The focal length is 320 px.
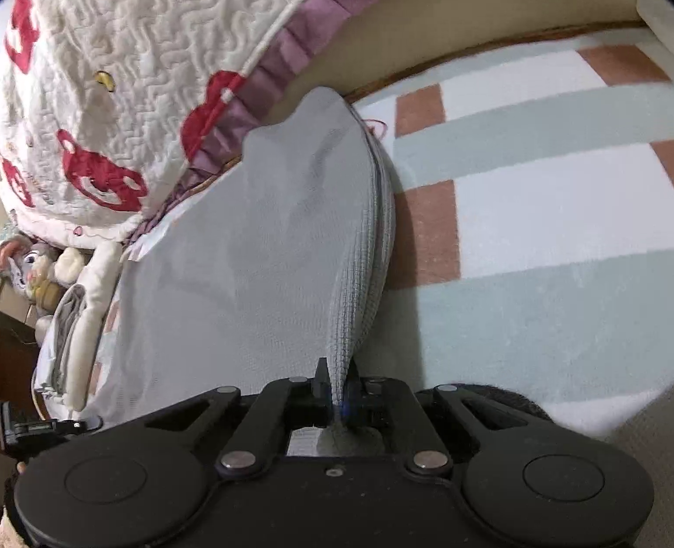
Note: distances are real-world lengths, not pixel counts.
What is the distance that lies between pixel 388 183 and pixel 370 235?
63mm

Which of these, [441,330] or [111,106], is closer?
[441,330]

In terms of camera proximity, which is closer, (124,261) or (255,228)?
(255,228)

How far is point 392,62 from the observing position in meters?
0.28

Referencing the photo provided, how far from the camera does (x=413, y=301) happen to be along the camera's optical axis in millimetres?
168

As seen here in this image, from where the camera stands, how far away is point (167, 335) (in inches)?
11.82

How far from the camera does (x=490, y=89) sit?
205 mm

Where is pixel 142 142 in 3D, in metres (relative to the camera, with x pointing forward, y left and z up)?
(0.417, 0.308, 0.215)

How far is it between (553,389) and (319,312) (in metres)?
0.13

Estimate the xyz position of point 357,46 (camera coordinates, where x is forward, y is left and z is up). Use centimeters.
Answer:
(26.5, -2.1, 22.8)

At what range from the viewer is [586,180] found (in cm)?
13.2

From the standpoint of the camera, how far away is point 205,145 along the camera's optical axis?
0.42m

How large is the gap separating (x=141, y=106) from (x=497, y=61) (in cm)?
44.5

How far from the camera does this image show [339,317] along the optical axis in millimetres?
133

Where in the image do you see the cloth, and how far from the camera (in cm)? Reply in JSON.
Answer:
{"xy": [261, 251], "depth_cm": 25.3}

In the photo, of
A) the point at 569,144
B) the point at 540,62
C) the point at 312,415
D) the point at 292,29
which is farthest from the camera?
the point at 292,29

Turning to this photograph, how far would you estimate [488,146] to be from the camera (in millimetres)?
184

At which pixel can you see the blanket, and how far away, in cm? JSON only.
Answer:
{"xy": [558, 230], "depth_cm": 13.4}

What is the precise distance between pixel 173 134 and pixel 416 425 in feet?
1.60

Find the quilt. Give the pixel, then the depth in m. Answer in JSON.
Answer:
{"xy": [121, 99], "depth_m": 0.341}
